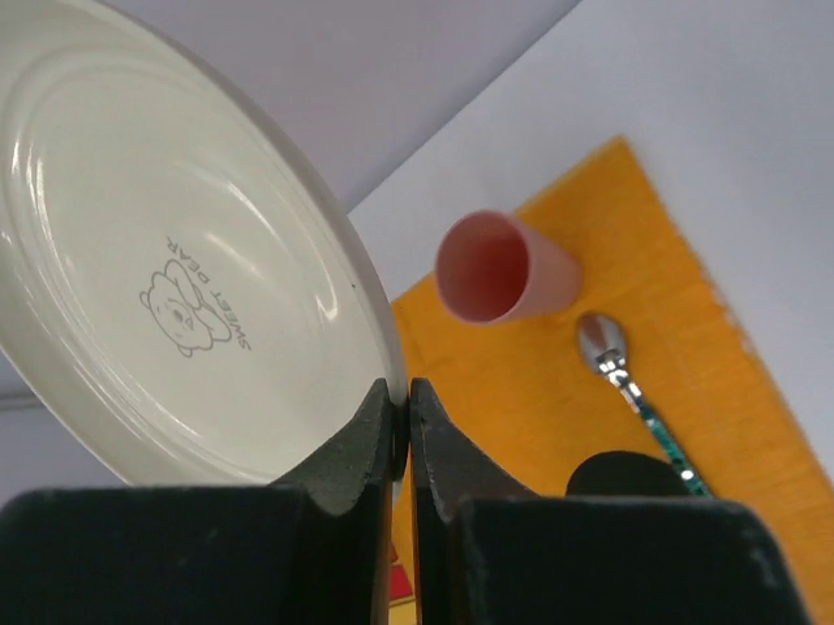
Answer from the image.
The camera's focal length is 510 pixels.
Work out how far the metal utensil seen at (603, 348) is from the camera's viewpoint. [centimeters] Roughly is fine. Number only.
44
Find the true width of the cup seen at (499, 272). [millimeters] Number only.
110
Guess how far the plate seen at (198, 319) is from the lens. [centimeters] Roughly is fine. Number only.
19
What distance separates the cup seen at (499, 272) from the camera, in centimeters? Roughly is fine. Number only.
46
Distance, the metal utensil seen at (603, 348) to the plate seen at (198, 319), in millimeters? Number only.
351
